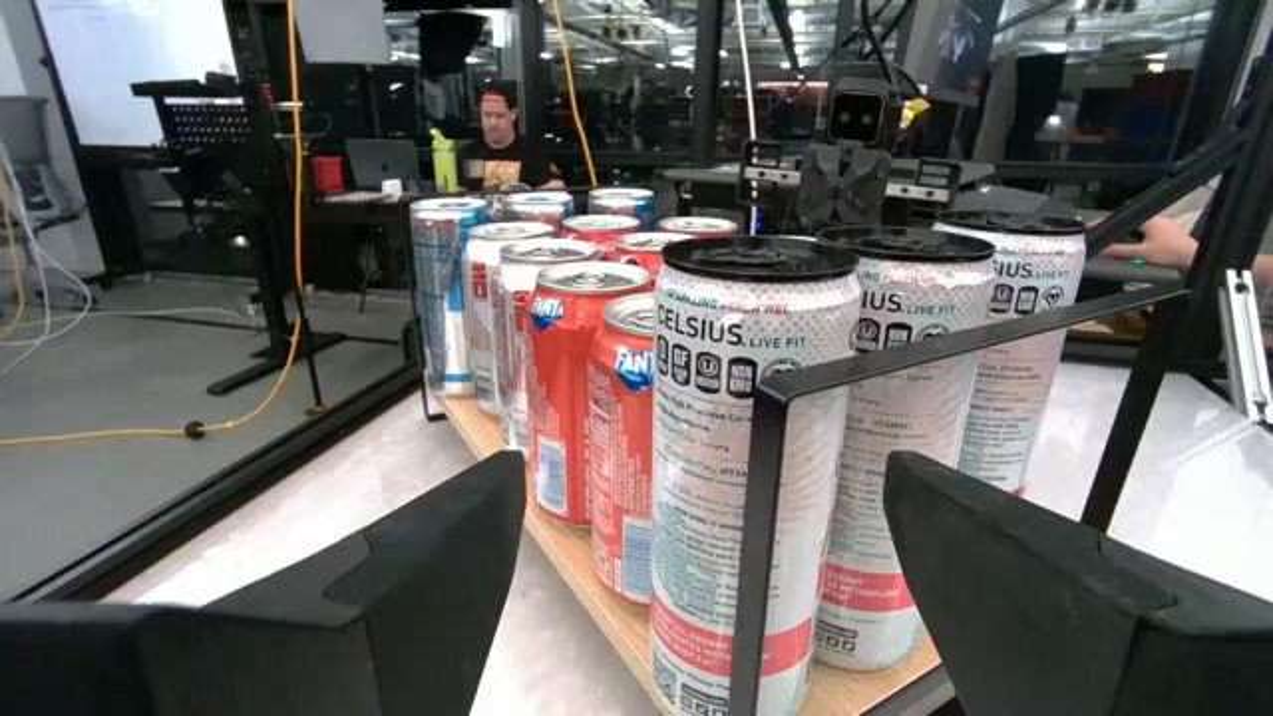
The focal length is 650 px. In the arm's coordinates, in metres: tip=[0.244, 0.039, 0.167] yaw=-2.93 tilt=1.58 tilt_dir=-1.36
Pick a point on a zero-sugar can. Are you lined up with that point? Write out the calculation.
Zero-sugar can: pixel (621, 364)
Where the gripper would land, going straight down: below the picture
Error right in the picture ≈ -0.017 m
Error up in the picture ≈ 0.118 m
Picture right, in the arm's axes = (cos(yaw), sin(yaw)) = (cos(-2.93), sin(-2.93)) = (-0.978, -0.210)
Picture up, in the arm's axes = (-sin(yaw), cos(yaw)) = (0.210, -0.978)
Move = error right × picture right + error up × picture up = -0.017 × (-0.978, -0.210) + 0.118 × (0.210, -0.978) = (0.041, -0.112) m
Target = tip + move = (0.244, 0.039) + (0.041, -0.112) = (0.285, -0.073) m
Length of the move = √(0.041² + (-0.112)²) = 0.119 m
Lined up (within 0.02 m)? 0.119 ≥ 0.02, so no
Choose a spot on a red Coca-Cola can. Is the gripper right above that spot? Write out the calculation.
Red Coca-Cola can: pixel (577, 287)
Where the gripper would land, going straight down: below the picture
Error right in the picture ≈ -0.038 m
Error up in the picture ≈ 0.180 m
Picture right, in the arm's axes = (cos(yaw), sin(yaw)) = (cos(-2.93), sin(-2.93)) = (-0.978, -0.210)
Picture up, in the arm's axes = (-sin(yaw), cos(yaw)) = (0.210, -0.978)
Move = error right × picture right + error up × picture up = -0.038 × (-0.978, -0.210) + 0.180 × (0.210, -0.978) = (0.075, -0.168) m
Target = tip + move = (0.244, 0.039) + (0.075, -0.168) = (0.319, -0.129) m
Length of the move = √(0.075² + (-0.168)²) = 0.184 m
Lined up (within 0.02 m)? 0.184 ≥ 0.02, so no
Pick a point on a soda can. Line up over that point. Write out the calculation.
Soda can: pixel (444, 217)
Where the gripper would land, going straight down: below the picture
Error right in the picture ≈ -0.140 m
Error up in the picture ≈ 0.329 m
Picture right, in the arm's axes = (cos(yaw), sin(yaw)) = (cos(-2.93), sin(-2.93)) = (-0.978, -0.210)
Picture up, in the arm's axes = (-sin(yaw), cos(yaw)) = (0.210, -0.978)
Move = error right × picture right + error up × picture up = -0.140 × (-0.978, -0.210) + 0.329 × (0.210, -0.978) = (0.206, -0.292) m
Target = tip + move = (0.244, 0.039) + (0.206, -0.292) = (0.450, -0.253) m
Length of the move = √(0.206² + (-0.292)²) = 0.357 m
Lined up before the move (within 0.02 m)? 0.357 ≥ 0.02, so no
